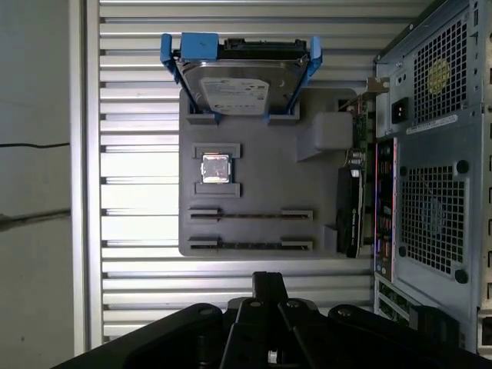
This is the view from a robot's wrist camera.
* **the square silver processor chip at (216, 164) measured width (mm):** 35
